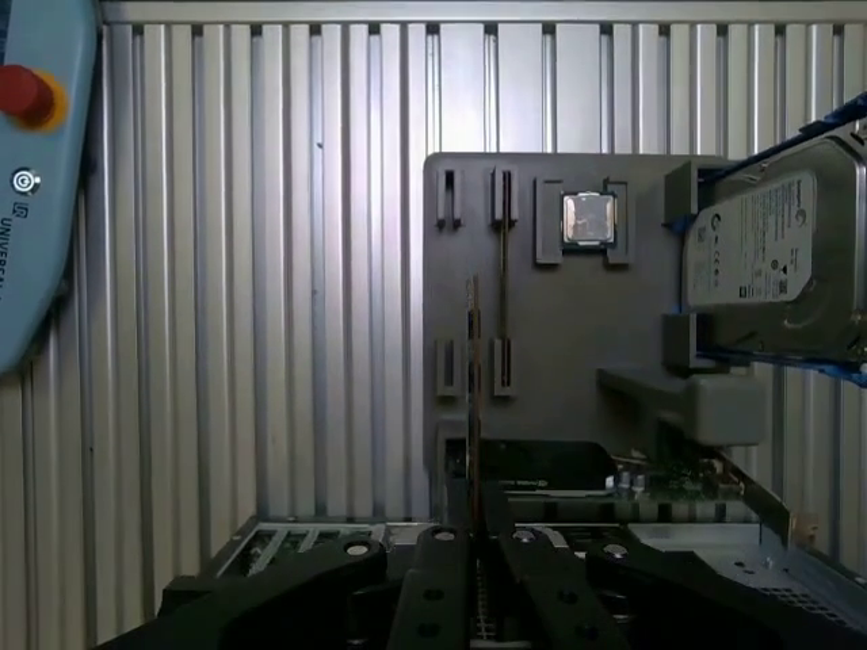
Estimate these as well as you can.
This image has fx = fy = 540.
Which sideways nudge to the square silver processor chip located at 588,226 is the risky one with the hard drive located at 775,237 nearby, right or left from the camera's view? -> Right.
Pushing the hard drive in a straight line until it touches the square silver processor chip located at 588,226: which way does the hard drive travel in the camera's view, right or left? -> Left.
